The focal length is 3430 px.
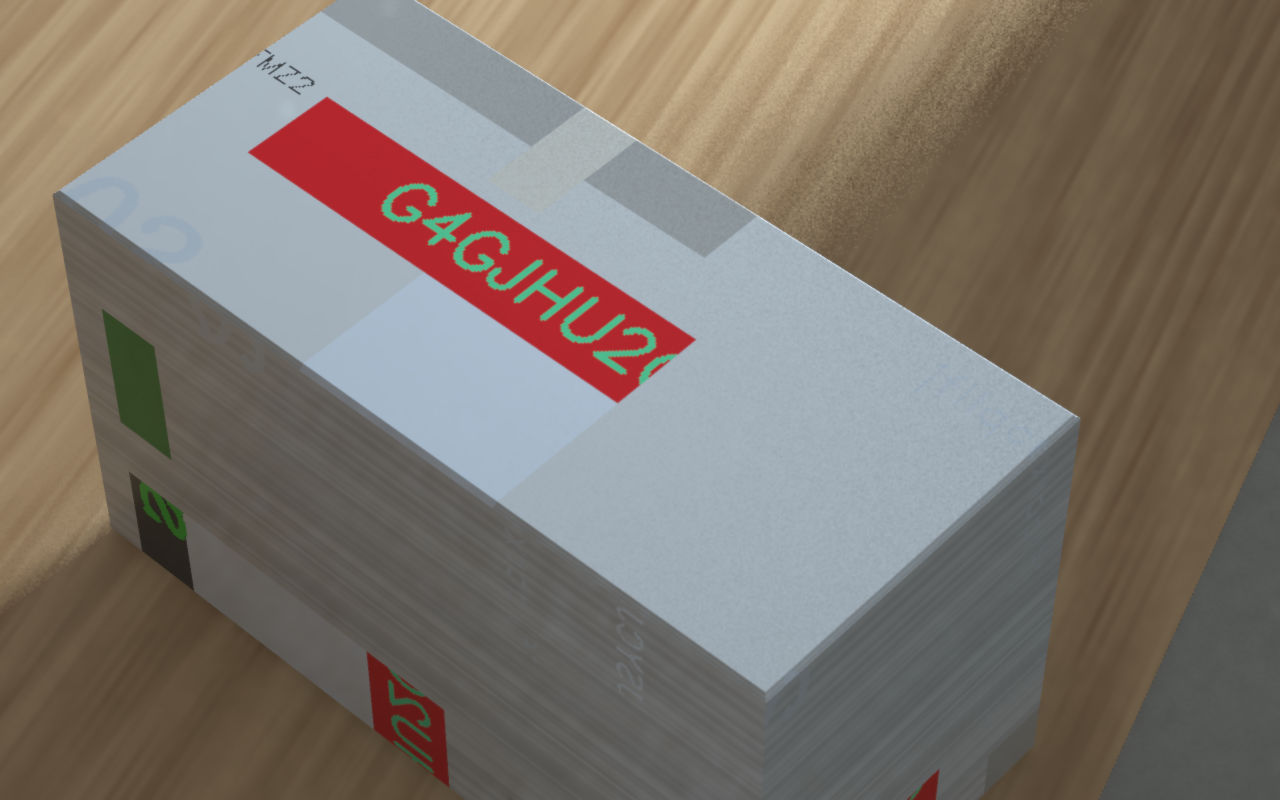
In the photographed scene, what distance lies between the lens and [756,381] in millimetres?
455

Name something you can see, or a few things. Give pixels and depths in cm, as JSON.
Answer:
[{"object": "box", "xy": [556, 440], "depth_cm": 44.8}]

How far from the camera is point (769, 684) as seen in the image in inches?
16.59

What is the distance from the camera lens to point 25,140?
0.593 m

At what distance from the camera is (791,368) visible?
0.457m

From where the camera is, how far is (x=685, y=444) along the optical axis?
44.8 centimetres

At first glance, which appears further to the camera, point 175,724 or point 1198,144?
point 1198,144

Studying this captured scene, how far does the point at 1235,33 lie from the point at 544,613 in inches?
8.78

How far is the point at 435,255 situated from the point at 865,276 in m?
0.120

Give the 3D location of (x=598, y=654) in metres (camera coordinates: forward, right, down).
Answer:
(0.444, -0.005, 0.033)

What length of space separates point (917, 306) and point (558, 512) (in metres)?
0.142

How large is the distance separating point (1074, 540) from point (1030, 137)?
3.57 inches

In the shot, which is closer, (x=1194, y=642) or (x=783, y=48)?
(x=1194, y=642)

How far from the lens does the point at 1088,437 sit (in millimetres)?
547

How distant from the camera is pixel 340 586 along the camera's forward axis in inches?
19.17

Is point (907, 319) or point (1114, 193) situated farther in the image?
point (1114, 193)

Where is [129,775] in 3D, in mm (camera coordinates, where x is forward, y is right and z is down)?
(503, -75, 55)

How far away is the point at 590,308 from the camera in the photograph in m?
0.464
